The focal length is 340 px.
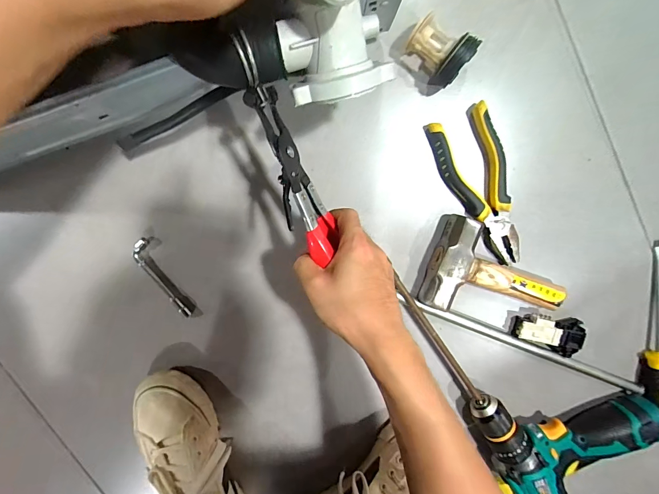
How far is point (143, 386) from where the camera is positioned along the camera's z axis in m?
0.42

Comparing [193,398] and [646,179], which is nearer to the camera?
[193,398]

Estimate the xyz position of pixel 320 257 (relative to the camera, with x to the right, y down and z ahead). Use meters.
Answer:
(-0.008, 0.009, 0.294)

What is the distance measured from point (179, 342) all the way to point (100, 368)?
4.75 inches

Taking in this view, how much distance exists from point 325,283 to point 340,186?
0.552 ft

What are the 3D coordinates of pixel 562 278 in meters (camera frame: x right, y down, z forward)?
(0.303, 0.040, 0.443)

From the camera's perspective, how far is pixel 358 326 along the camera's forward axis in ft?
0.88

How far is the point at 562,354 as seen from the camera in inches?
17.07

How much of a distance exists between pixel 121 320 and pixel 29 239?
14.7cm

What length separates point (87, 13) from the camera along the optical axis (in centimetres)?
14.5

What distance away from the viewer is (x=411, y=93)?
0.39 metres

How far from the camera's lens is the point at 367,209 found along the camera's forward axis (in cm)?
41.1

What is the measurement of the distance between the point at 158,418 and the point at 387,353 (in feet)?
1.03

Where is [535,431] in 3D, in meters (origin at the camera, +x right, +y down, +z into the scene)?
(0.255, 0.228, 0.422)

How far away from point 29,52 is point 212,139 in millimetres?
260

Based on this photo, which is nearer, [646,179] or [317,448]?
[317,448]

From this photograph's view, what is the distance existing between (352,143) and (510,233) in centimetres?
21.8

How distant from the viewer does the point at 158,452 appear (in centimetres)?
41.4

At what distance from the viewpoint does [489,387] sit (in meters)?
0.46

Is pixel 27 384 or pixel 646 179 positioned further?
pixel 646 179

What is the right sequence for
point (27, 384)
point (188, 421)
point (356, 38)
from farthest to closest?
point (27, 384)
point (188, 421)
point (356, 38)

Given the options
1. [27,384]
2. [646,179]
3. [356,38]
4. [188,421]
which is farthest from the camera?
[646,179]

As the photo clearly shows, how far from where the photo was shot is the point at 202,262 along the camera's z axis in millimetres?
425
